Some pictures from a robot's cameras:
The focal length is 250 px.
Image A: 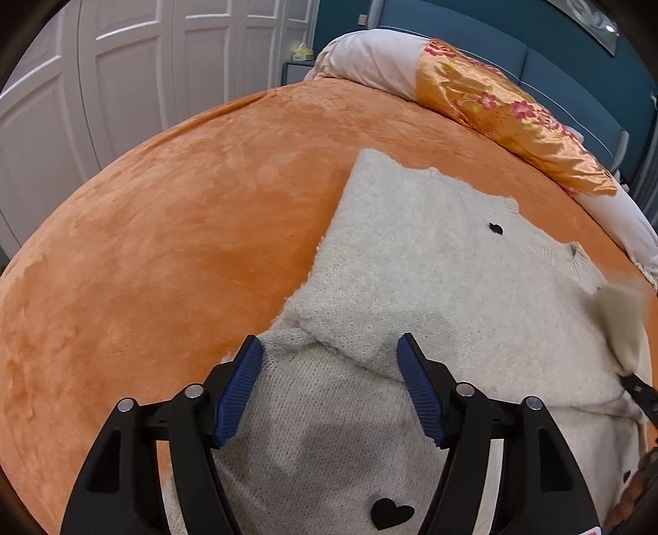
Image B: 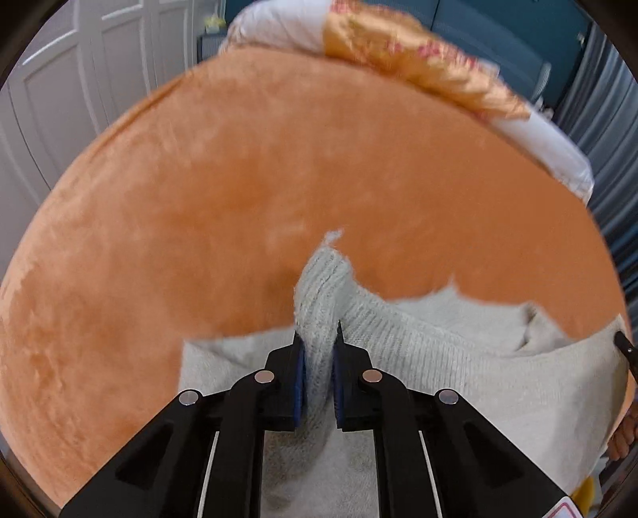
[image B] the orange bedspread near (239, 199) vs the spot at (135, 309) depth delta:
3 inches
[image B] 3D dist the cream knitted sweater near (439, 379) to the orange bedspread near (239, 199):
9 inches
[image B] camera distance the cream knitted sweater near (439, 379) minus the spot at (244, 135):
-4 inches
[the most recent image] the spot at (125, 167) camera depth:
8 inches
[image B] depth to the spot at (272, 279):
7 inches
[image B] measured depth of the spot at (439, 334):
7 inches
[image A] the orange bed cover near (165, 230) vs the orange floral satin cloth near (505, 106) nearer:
The orange bed cover
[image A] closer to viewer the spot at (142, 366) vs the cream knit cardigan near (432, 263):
The spot at (142, 366)
